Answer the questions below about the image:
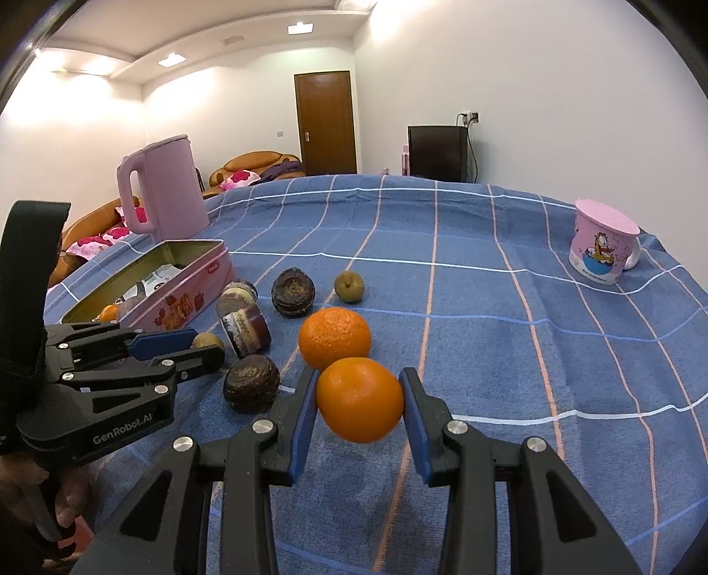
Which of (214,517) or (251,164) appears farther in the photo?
(251,164)

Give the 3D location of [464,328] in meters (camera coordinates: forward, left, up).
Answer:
(0.197, -0.083, -0.019)

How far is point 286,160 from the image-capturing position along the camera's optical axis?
345.0 cm

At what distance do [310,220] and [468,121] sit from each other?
5.081ft

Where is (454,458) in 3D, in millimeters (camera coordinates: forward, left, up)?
(65, -28, -44)

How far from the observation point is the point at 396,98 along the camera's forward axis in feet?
7.236

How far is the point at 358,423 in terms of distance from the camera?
9.5cm

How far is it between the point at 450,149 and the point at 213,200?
146.0 centimetres

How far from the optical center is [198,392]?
0.524 feet

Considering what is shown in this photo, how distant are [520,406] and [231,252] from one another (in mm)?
384

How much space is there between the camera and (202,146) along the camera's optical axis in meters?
3.238

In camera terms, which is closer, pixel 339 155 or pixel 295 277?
pixel 295 277

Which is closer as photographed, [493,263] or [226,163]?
[493,263]

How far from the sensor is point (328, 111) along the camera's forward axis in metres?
3.510

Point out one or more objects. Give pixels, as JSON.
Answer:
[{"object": "pink cartoon mug", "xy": [602, 247]}]

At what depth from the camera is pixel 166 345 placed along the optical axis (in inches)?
6.17

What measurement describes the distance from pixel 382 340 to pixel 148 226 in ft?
1.657

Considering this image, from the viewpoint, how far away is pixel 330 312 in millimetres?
174
